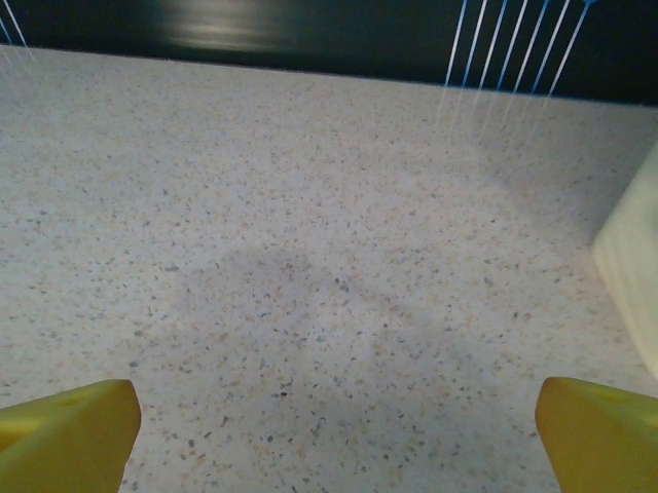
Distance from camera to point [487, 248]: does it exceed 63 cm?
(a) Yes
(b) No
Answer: b
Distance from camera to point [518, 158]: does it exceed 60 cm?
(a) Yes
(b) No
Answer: b
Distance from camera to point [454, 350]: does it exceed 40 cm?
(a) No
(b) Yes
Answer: a
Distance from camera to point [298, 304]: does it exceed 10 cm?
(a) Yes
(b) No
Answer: a
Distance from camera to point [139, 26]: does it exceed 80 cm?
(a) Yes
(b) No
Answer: b
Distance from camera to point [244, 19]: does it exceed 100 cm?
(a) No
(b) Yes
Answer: a
